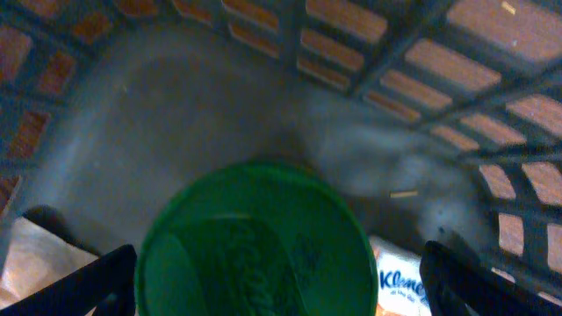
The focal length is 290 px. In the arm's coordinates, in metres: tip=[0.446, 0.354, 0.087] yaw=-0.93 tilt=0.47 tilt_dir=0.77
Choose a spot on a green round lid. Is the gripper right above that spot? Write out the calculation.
Green round lid: pixel (255, 250)
Going straight down, the gripper lands at: (278, 259)
Offset right in the image ≈ -0.004 m
Offset up in the image ≈ 0.010 m
Image right, in the arm's axes = (cos(yaw), sin(yaw)) = (cos(-0.93), sin(-0.93)) = (0.598, -0.802)
Image up, in the arm's axes = (-sin(yaw), cos(yaw)) = (0.802, 0.598)
Move = offset right × image right + offset up × image up = -0.004 × (0.598, -0.802) + 0.010 × (0.802, 0.598) = (0.006, 0.009) m
Goal = tip + move = (0.446, 0.354) + (0.006, 0.009) = (0.452, 0.363) m
Distance to move = √(0.006² + 0.009²) = 0.011 m
Lined up (within 0.02 m)? 0.011 < 0.02, so yes
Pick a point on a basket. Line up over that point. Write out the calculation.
Basket: pixel (395, 53)
Going straight down, the gripper lands at: (278, 259)
Offset right in the image ≈ 0.037 m
Offset up in the image ≈ 0.067 m
Image right, in the arm's axes = (cos(yaw), sin(yaw)) = (cos(-0.93), sin(-0.93)) = (0.598, -0.802)
Image up, in the arm's axes = (-sin(yaw), cos(yaw)) = (0.802, 0.598)
Move = offset right × image right + offset up × image up = 0.037 × (0.598, -0.802) + 0.067 × (0.802, 0.598) = (0.076, 0.010) m
Goal = tip + move = (0.446, 0.354) + (0.076, 0.010) = (0.522, 0.364) m
Distance to move = √(0.076² + 0.010²) = 0.077 m
Lined up before moving (within 0.02 m)? 0.077 ≥ 0.02, so no
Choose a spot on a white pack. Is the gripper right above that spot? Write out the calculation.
White pack: pixel (399, 283)
Going straight down, the gripper lands at: (278, 259)
Offset right in the image ≈ 0.053 m
Offset up in the image ≈ -0.022 m
Image right, in the arm's axes = (cos(yaw), sin(yaw)) = (cos(-0.93), sin(-0.93)) = (0.598, -0.802)
Image up, in the arm's axes = (-sin(yaw), cos(yaw)) = (0.802, 0.598)
Move = offset right × image right + offset up × image up = 0.053 × (0.598, -0.802) + (-0.022) × (0.802, 0.598) = (0.014, -0.056) m
Goal = tip + move = (0.446, 0.354) + (0.014, -0.056) = (0.460, 0.298) m
Distance to move = √(0.014² + (-0.056)²) = 0.058 m
Lined up (within 0.02 m)? 0.058 ≥ 0.02, so no
